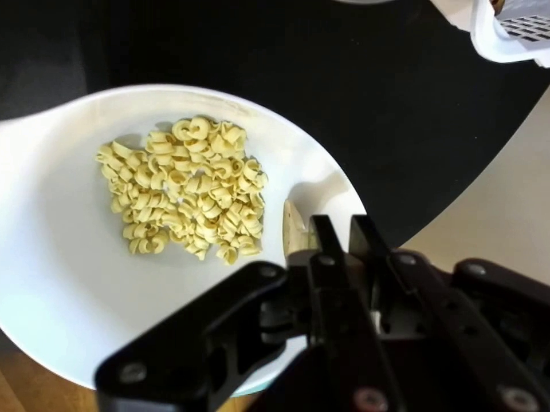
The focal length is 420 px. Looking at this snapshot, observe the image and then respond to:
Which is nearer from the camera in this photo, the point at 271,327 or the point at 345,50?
the point at 271,327

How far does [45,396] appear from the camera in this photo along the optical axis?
1661 mm

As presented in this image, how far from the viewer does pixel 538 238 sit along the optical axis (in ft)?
2.190

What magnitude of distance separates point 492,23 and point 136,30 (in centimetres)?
30.6

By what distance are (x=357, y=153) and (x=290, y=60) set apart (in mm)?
132

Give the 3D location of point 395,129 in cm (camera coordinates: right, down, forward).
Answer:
(13.7, -8.8, 48.2)

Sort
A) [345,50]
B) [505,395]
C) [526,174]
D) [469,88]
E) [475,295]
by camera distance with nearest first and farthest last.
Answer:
[505,395], [475,295], [345,50], [469,88], [526,174]

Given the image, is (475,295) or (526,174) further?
(526,174)

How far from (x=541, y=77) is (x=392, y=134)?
18.8 centimetres

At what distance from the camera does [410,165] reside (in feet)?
1.659

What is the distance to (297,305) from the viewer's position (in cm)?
12.2

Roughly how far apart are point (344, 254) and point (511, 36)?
1.163 feet

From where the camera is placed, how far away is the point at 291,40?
0.419 meters

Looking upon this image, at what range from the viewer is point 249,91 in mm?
431

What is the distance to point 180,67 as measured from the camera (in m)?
0.407

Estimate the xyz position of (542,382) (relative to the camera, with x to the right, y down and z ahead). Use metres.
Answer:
(0.051, 0.034, 0.081)

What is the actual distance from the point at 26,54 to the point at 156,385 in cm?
39.6

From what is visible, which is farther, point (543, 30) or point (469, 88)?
point (469, 88)

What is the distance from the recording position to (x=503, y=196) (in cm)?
67.3

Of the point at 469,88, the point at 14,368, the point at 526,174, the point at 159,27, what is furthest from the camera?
the point at 14,368

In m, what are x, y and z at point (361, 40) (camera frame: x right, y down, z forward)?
(0.089, -0.170, 0.434)

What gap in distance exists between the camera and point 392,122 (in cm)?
47.8

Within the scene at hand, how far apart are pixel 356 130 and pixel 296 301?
379 mm
